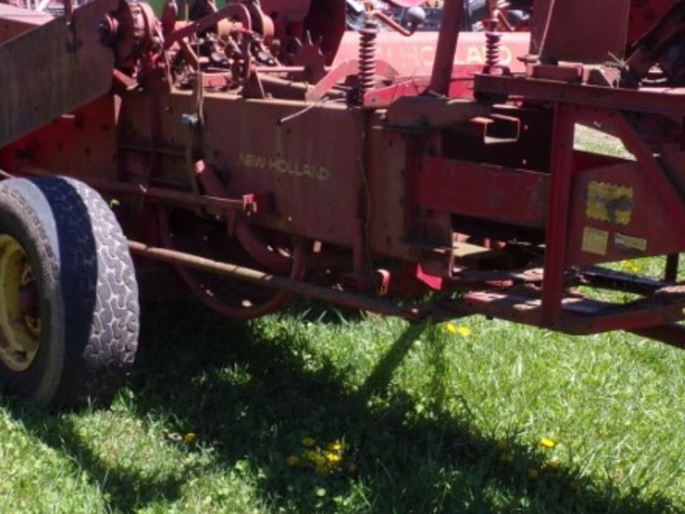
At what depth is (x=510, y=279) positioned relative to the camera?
3828 millimetres

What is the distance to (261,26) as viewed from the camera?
5.20 metres

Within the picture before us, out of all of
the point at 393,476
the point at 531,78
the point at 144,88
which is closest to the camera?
the point at 531,78

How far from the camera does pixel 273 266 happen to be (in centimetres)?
448

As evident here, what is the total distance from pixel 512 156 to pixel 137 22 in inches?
64.8

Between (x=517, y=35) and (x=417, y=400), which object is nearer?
(x=417, y=400)

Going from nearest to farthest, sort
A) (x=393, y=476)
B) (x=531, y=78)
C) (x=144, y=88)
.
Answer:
1. (x=531, y=78)
2. (x=393, y=476)
3. (x=144, y=88)

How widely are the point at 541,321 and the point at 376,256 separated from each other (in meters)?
0.79

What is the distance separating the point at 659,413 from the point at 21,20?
3.76 meters

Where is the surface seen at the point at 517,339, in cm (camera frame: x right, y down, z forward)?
(81, 38, 523)

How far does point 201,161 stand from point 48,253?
0.71 m

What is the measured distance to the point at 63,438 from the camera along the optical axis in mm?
4279

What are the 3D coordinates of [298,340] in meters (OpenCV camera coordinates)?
(-0.20, 0.39, 5.34)

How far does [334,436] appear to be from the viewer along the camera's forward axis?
4.41 metres

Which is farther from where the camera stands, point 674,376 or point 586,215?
point 674,376

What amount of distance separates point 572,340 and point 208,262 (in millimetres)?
1817

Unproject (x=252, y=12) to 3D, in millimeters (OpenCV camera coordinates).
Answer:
(-398, -1100, 5184)

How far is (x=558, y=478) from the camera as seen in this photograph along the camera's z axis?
4.02 meters

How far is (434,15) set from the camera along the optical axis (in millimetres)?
21896

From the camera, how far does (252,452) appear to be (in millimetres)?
4273

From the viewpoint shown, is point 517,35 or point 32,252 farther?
point 517,35

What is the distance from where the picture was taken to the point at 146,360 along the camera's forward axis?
5.14 metres

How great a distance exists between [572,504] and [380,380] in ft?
4.07
